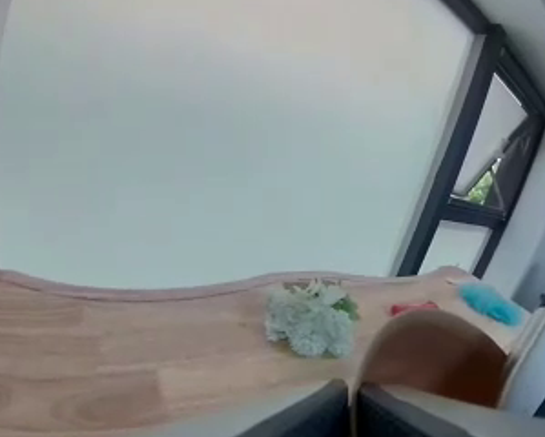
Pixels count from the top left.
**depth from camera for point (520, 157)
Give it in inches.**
52.5in

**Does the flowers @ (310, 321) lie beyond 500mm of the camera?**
no

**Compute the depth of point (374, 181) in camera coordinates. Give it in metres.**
0.997m

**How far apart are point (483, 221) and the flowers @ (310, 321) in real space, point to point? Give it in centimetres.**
155.7cm

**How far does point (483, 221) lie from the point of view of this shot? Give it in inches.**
52.6in

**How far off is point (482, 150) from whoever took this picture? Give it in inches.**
51.1in

